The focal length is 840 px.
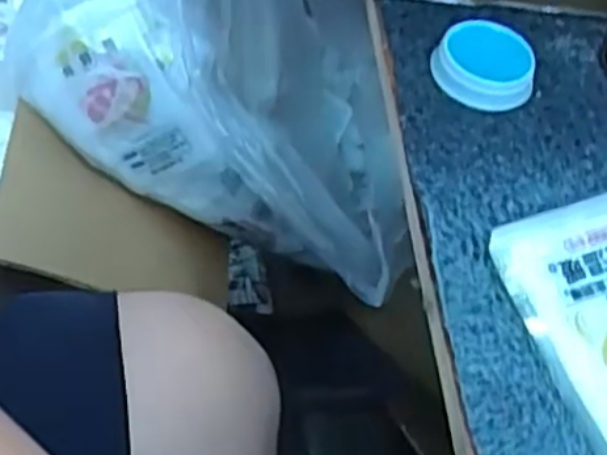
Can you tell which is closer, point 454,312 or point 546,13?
point 454,312

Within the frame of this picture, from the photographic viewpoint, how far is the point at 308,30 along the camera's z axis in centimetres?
77.2

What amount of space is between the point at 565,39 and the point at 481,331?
23.6 centimetres

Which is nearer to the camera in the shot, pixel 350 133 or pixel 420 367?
pixel 350 133

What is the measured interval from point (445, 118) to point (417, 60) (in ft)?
0.150

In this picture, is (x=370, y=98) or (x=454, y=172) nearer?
(x=454, y=172)

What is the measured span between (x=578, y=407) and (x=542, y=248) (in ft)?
0.277

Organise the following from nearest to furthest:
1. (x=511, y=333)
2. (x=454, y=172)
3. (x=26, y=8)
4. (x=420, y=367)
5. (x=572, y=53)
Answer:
(x=511, y=333) → (x=454, y=172) → (x=572, y=53) → (x=26, y=8) → (x=420, y=367)

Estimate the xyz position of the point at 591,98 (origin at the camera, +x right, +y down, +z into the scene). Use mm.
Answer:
(177, -79, 508)

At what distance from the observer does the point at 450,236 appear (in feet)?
1.402

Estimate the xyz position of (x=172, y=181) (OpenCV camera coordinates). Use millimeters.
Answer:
(-118, -41, 777)

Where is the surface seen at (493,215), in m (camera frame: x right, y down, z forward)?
(0.102, -0.006, 0.442)

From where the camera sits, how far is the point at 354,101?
0.789 meters

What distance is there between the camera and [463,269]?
417 mm

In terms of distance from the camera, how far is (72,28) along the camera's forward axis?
736mm

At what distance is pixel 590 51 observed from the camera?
21.00 inches

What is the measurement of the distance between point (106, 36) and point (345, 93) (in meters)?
0.214

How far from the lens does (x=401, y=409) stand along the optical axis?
0.993m

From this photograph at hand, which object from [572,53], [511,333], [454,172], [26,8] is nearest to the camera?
[511,333]

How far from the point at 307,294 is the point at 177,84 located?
0.508m

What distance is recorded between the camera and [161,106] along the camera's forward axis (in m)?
0.717

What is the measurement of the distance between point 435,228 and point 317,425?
0.583 metres

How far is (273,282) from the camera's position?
3.885 ft
